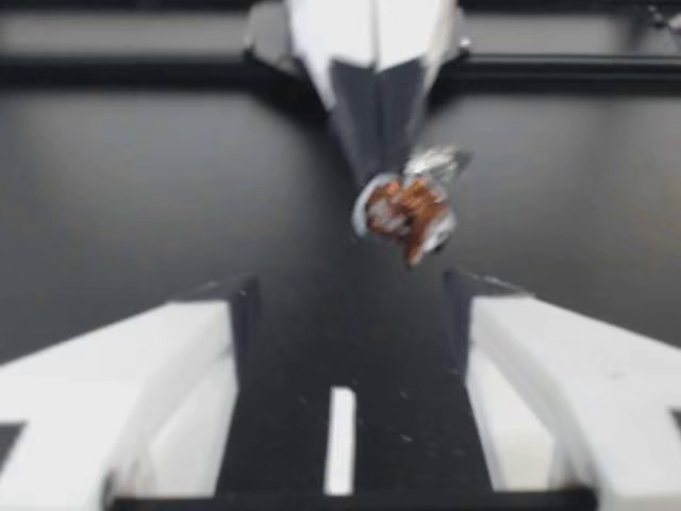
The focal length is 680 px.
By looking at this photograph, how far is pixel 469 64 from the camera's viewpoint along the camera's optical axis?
1.951 ft

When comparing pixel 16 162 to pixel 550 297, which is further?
pixel 16 162

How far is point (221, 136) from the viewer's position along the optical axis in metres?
0.532

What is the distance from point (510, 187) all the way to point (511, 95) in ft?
0.434

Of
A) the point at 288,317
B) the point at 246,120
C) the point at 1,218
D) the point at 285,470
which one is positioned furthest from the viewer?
the point at 246,120

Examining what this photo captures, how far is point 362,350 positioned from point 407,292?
0.171ft

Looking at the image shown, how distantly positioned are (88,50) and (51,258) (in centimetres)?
26.9

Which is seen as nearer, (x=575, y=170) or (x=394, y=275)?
(x=394, y=275)

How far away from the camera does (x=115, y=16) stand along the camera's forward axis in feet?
2.295

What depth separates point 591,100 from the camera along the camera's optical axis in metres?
0.575

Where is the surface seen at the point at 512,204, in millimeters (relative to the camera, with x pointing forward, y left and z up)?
(471, -104, 33)

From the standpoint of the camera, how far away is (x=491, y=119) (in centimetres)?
55.2

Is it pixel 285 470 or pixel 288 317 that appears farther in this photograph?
pixel 288 317

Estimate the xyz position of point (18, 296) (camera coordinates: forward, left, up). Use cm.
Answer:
(40.1, 20.3, -2.6)

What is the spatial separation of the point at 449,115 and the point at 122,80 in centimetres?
28.9

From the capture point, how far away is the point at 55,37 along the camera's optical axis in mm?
664

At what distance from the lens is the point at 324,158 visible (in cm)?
51.0

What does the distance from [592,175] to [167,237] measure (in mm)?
304

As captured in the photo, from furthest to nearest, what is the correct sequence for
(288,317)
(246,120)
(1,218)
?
(246,120) → (1,218) → (288,317)

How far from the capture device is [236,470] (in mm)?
320

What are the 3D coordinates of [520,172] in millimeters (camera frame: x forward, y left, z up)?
(499, -117, 58)

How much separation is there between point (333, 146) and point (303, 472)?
27.4cm

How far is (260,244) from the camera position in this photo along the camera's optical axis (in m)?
0.437
